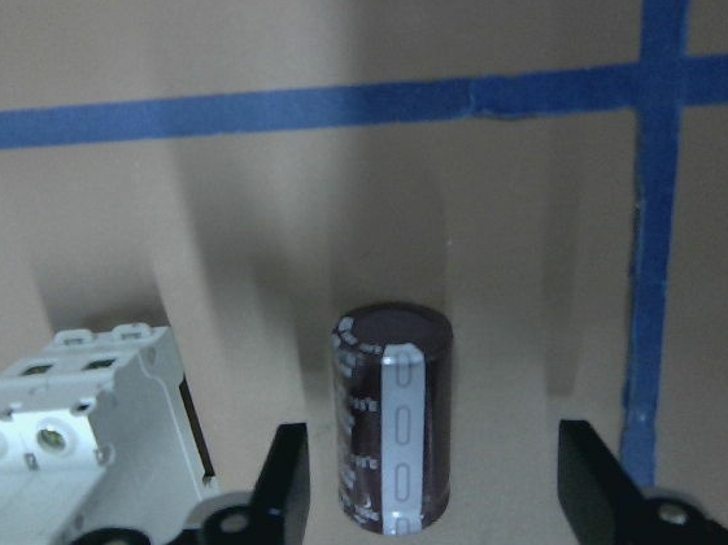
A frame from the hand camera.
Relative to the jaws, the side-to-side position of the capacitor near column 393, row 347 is 1.0 centimeters to the left.
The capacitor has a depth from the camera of 13.6 centimeters.
